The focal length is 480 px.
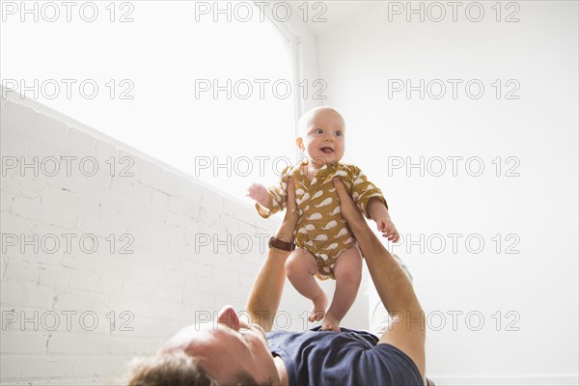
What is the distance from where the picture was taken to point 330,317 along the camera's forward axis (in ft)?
5.27

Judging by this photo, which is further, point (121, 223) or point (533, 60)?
point (533, 60)

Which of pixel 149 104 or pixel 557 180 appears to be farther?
pixel 557 180

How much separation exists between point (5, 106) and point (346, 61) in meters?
3.34

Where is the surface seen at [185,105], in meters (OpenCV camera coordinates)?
(-0.62, -0.53, 2.90)

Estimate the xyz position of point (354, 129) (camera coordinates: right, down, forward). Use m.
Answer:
(0.58, -0.56, 4.27)

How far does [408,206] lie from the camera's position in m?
3.79

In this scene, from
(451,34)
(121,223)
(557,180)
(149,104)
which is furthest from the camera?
(451,34)

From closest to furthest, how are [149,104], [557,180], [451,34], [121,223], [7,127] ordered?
[7,127], [121,223], [149,104], [557,180], [451,34]

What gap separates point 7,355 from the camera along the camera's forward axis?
1.59 metres

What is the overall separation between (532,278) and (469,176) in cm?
84

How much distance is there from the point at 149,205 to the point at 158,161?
0.30 metres

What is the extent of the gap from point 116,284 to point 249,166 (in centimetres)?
157

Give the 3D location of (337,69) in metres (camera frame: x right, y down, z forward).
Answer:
(0.45, -1.17, 4.59)

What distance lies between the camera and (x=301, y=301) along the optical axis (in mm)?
3629

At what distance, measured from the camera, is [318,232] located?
65.7 inches

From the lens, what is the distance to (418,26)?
163 inches

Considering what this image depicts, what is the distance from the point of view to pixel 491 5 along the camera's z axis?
385cm

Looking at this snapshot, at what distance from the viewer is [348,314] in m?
4.00

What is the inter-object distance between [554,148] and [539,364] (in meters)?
1.45

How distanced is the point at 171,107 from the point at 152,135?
244mm

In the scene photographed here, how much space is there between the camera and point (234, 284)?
288 centimetres
